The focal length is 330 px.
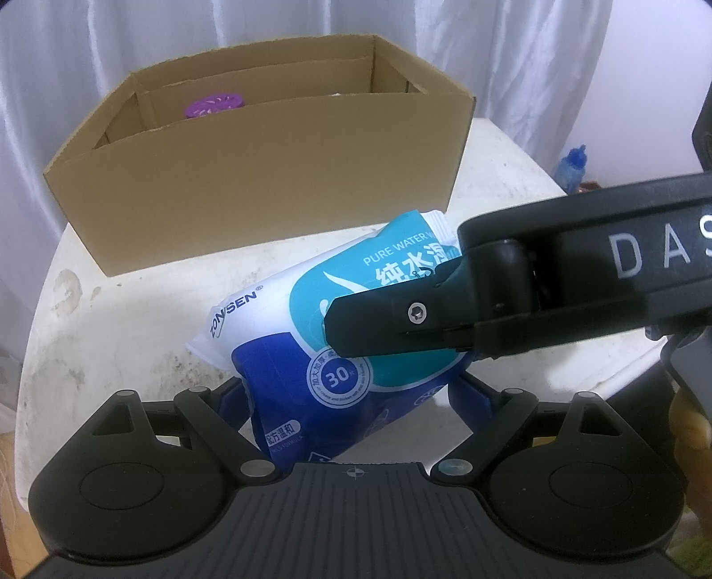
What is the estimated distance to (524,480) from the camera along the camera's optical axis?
0.05 meters

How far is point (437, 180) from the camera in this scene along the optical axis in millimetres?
221

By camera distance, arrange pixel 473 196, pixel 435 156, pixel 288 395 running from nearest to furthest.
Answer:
pixel 288 395 → pixel 435 156 → pixel 473 196

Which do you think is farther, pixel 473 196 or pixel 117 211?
pixel 473 196

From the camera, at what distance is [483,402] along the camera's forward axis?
0.10 metres

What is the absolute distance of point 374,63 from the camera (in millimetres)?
281

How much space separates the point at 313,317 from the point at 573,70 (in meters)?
0.80

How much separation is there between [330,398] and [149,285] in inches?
6.82

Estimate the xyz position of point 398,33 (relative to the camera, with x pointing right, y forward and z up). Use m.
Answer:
(0.059, 0.339, 0.352)

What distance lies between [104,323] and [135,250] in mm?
56

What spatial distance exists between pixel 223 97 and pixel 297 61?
0.269 ft

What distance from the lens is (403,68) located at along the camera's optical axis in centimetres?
24.4

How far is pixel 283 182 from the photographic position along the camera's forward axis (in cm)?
19.1

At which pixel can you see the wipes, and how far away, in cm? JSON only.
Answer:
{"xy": [311, 339], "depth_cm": 11.4}

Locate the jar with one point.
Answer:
[217,106]

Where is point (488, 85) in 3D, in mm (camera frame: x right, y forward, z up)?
(237, 465, 372)

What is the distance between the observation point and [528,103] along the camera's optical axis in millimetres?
522

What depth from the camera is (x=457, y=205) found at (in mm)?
266

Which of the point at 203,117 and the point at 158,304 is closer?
the point at 203,117
